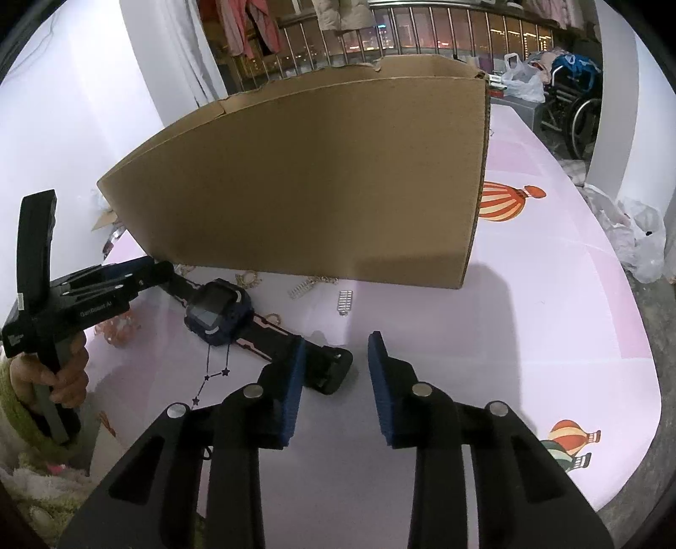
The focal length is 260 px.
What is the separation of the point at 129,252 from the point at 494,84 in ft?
4.196

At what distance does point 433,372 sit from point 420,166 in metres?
0.093

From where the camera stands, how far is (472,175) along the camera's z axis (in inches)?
3.26

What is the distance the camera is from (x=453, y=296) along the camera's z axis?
138mm

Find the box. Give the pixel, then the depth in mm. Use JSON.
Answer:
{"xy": [321, 178], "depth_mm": 105}

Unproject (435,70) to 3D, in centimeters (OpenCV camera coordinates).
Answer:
(10.6, -22.0, 19.2)

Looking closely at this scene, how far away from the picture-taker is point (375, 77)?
0.218 m

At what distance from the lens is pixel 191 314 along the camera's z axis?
15.5cm

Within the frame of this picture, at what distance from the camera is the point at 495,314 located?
0.123 m

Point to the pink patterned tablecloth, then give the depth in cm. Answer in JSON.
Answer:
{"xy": [549, 321], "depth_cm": 10.9}

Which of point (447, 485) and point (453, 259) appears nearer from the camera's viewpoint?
point (447, 485)

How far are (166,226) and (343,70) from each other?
24.4cm

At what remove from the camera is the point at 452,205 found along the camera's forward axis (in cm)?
9.7

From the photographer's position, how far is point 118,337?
0.577ft

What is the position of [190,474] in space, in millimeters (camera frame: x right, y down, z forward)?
(-39, 53, 47)

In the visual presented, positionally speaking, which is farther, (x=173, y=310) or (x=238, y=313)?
(x=173, y=310)

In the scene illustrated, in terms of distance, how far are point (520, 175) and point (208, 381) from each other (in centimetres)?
32.0

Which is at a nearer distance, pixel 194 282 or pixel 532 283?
pixel 532 283

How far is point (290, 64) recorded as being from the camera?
1671mm
